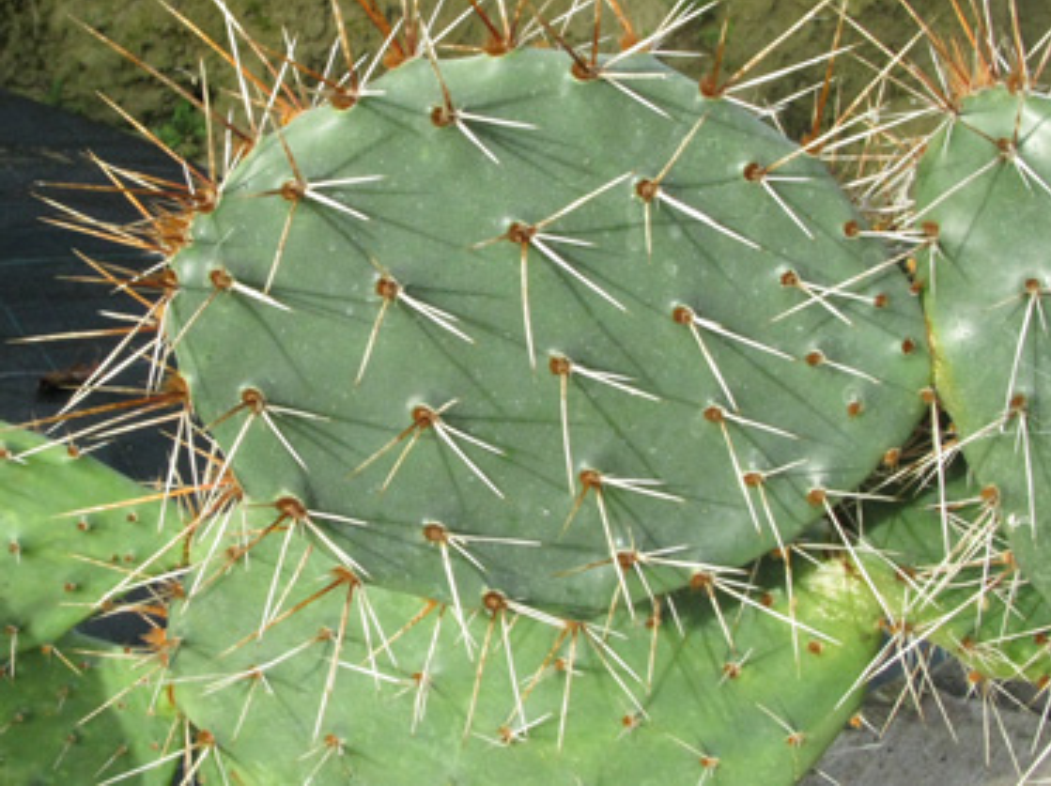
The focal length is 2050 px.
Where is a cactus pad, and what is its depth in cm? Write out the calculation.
Position in the image: (542, 331)
Opposite edges: (176, 302), (925, 359)
Size in the image = √((925 − 176)² + (359 − 302)²) = 751 px
True size ≈ 25.1 cm
Distance = focal length × true size / size in the image = 2050 × 25.1 / 751 = 68.5 cm
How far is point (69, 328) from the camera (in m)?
1.194
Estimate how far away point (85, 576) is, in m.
0.778
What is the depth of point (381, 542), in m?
0.688
